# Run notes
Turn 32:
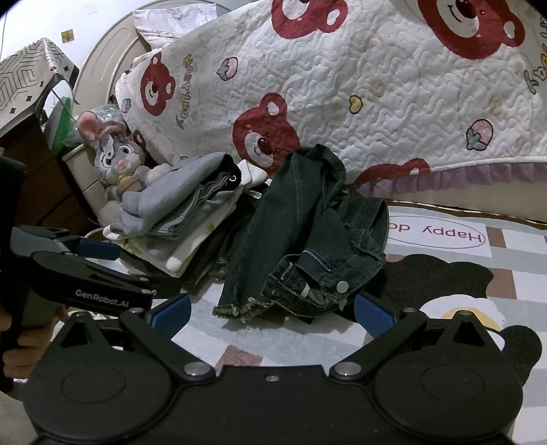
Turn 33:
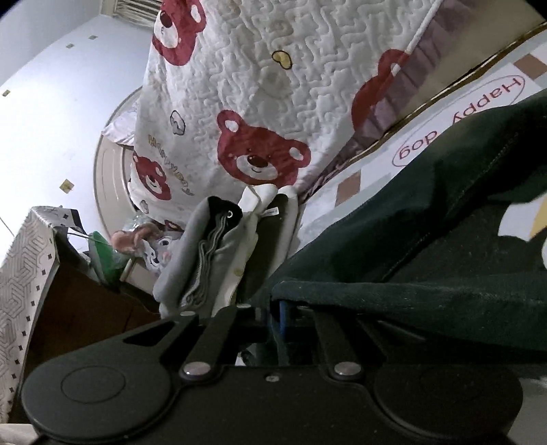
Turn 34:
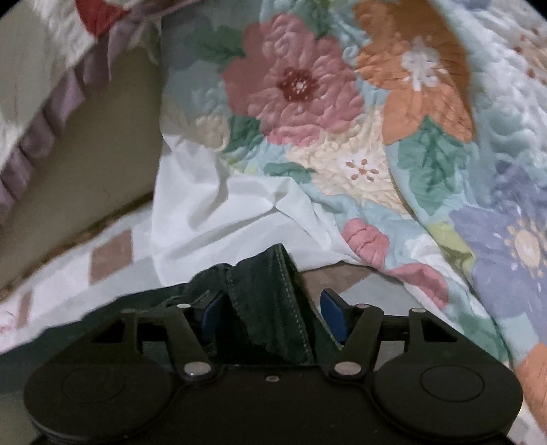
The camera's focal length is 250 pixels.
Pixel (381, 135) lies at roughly 9.6 inches from the camera.
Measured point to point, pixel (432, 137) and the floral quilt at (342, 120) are 4.6 inches apart.
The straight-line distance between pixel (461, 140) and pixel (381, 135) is 3.7 inches.
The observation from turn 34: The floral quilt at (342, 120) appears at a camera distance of 10.7 inches.
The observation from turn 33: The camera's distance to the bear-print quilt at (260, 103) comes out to 18.8 inches.
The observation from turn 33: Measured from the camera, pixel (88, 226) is 45.4 inches away.
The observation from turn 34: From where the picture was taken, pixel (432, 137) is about 7.3 inches away.
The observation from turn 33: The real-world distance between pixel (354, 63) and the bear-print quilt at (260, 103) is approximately 8.3 inches.
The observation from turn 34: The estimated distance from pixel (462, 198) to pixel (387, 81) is 6.1 inches.
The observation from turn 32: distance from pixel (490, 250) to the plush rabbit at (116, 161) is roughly 42.2 inches
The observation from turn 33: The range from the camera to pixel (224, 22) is 13.5 inches.
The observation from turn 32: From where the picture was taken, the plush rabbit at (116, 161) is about 28.8 inches away.
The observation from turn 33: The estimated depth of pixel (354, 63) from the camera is 13.7 inches.
